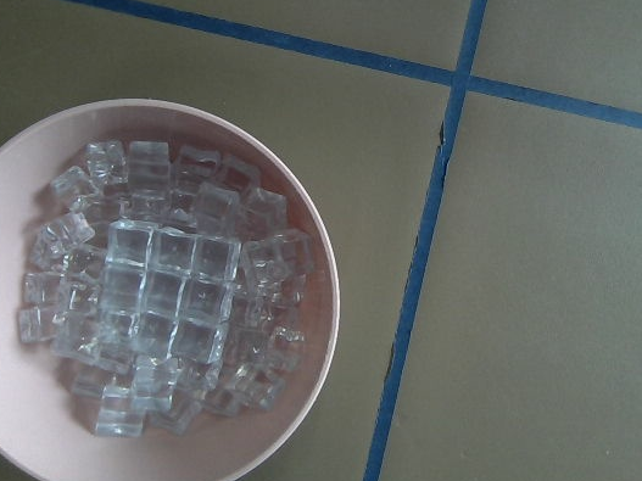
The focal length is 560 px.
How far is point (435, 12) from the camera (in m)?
0.372
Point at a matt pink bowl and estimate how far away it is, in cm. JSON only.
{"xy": [28, 421], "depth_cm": 30.5}
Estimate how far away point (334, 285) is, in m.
0.283
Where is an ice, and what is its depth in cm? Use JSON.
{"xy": [72, 184], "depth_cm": 32.2}
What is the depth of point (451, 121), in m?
0.374
